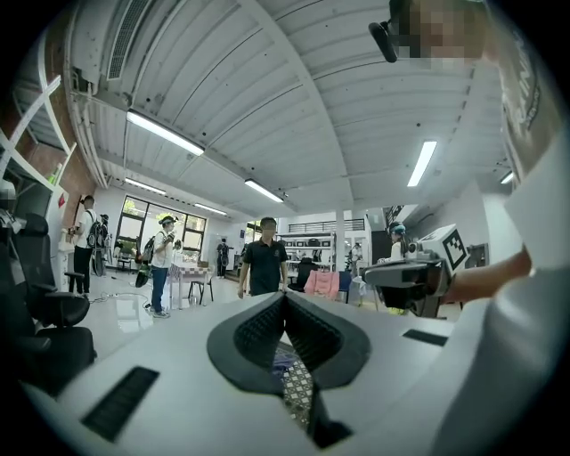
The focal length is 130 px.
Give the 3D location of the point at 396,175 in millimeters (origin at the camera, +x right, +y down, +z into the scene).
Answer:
(2465, -1163, 2341)

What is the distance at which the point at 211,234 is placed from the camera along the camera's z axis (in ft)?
17.39

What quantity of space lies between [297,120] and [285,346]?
2.34m

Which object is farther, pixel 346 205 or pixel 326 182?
pixel 346 205

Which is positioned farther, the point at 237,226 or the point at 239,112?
the point at 237,226

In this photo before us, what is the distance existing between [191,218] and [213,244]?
1538 millimetres

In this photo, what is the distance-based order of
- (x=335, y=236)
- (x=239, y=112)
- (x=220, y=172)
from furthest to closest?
(x=335, y=236) → (x=220, y=172) → (x=239, y=112)

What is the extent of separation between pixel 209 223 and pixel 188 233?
1.03 metres

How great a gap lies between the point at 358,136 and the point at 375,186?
1731mm

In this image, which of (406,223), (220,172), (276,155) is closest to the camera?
(276,155)

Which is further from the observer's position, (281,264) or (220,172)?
(220,172)

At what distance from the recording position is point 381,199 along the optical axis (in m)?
3.39

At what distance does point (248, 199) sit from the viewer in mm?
4205

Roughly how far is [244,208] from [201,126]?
135.17 inches

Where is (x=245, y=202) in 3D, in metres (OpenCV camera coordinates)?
(-1.339, -0.859, 4.444)

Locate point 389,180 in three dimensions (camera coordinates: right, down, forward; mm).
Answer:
(2441, -1105, 2567)

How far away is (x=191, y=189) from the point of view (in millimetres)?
3477

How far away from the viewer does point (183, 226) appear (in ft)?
16.01

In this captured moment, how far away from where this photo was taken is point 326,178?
9.437 ft

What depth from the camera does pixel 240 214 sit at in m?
5.02

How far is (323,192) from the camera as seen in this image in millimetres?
3496

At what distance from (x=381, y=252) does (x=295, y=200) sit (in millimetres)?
6355

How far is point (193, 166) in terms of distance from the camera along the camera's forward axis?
2520 mm
